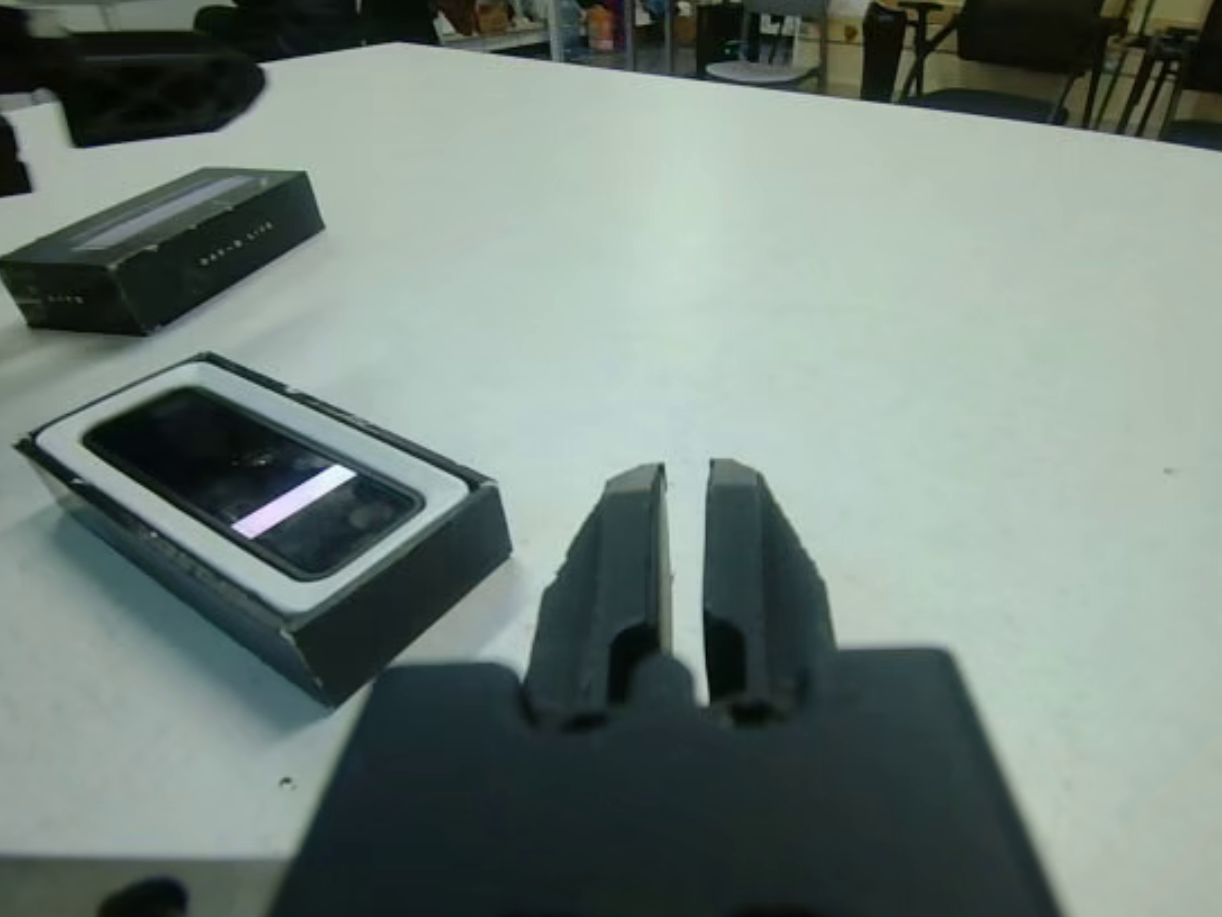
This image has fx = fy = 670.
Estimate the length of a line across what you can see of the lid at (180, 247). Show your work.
Actual size ~ 12.2 cm
Edges: (23, 316), (313, 189)
Size in pixels = sqrt((313 - 23)**2 + (316 - 189)**2) = 317 px
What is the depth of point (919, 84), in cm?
230.3
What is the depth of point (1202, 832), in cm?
10.7
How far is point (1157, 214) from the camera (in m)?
0.333
